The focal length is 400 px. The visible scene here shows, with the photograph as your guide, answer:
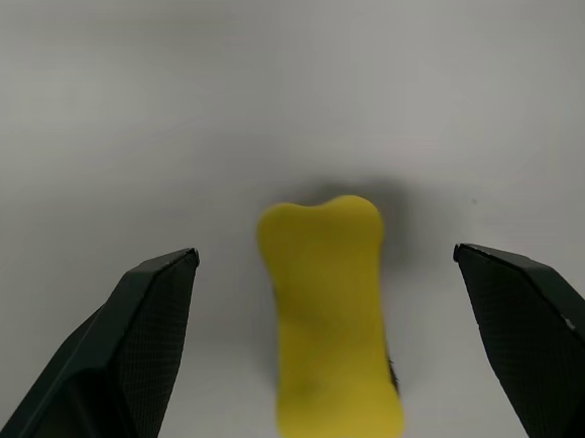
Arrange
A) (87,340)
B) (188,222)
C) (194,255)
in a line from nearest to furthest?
1. (87,340)
2. (194,255)
3. (188,222)

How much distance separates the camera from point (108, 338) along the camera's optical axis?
61 mm

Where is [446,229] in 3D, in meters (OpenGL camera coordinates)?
(0.050, -0.003, -0.129)

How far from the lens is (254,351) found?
0.422 feet

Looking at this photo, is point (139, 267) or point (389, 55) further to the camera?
point (389, 55)

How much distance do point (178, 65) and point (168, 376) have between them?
96 mm

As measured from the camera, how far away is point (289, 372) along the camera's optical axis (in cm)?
11.4

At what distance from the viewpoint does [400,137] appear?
0.424 feet

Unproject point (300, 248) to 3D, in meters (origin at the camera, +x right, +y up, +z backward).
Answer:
(0.002, -0.008, -0.115)

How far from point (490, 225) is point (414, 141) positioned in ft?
0.121

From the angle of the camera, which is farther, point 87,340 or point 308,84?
point 308,84

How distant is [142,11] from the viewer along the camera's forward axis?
129 millimetres

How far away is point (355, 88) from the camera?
0.421 feet

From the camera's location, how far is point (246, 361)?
5.04 inches

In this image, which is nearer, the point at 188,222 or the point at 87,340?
the point at 87,340

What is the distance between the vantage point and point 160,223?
0.133 m

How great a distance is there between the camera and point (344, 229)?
0.378 ft

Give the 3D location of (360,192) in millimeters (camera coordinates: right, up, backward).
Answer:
(22, 9, -131)

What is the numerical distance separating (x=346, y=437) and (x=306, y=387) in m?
0.019

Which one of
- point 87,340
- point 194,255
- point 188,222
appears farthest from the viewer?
point 188,222

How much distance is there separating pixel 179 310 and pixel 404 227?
0.078m
